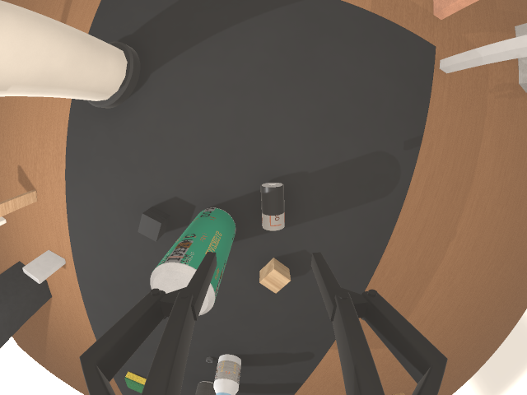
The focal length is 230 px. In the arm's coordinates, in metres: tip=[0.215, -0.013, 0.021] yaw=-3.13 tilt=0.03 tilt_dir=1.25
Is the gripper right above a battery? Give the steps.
Battery: pixel (272, 206)
Going straight down, the gripper lands at: (265, 207)
Error right in the image: about 0.008 m
Error up in the image: about 0.003 m
Image right, in the arm's axes = (cos(yaw), sin(yaw)) = (cos(-3.13), sin(-3.13)) = (-1.000, -0.012)
Image up, in the arm's axes = (-sin(yaw), cos(yaw)) = (0.012, -1.000)
Move = error right * image right + error up * image up = 0.008 * (-1.000, -0.012) + 0.003 * (0.012, -1.000) = (-0.008, -0.003) m
New position = tip + move = (0.215, -0.013) + (-0.008, -0.003) = (0.207, -0.016) m
Distance to move = sqrt((-0.008)^2 + (-0.003)^2) = 0.009 m
Lined up (within 0.02 m)? 0.009 < 0.02, so yes
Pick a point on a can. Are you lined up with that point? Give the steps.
Can: pixel (192, 252)
Going straight down, the gripper lands at: (265, 207)
Error right in the image: about -0.055 m
Error up in the image: about -0.008 m
Image right, in the arm's axes = (cos(yaw), sin(yaw)) = (cos(-3.13), sin(-3.13)) = (-1.000, -0.012)
Image up, in the arm's axes = (-sin(yaw), cos(yaw)) = (0.012, -1.000)
Move = error right * image right + error up * image up = -0.055 * (-1.000, -0.012) + (-0.008) * (0.012, -1.000) = (0.055, 0.009) m
New position = tip + move = (0.215, -0.013) + (0.055, 0.009) = (0.270, -0.004) m
Distance to move = sqrt(0.055^2 + 0.009^2) = 0.056 m
Lined up (within 0.02 m)? 0.056 >= 0.02, so no
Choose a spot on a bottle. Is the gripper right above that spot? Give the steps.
Bottle: pixel (227, 375)
Going straight down, the gripper lands at: (265, 207)
Error right in the image: about -0.061 m
Error up in the image: about -0.299 m
Image right, in the arm's axes = (cos(yaw), sin(yaw)) = (cos(-3.13), sin(-3.13)) = (-1.000, -0.012)
Image up, in the arm's axes = (-sin(yaw), cos(yaw)) = (0.012, -1.000)
Move = error right * image right + error up * image up = -0.061 * (-1.000, -0.012) + (-0.299) * (0.012, -1.000) = (0.057, 0.300) m
New position = tip + move = (0.215, -0.013) + (0.057, 0.300) = (0.272, 0.287) m
Distance to move = sqrt(0.057^2 + 0.300^2) = 0.305 m
Lined up (within 0.02 m)? 0.305 >= 0.02, so no
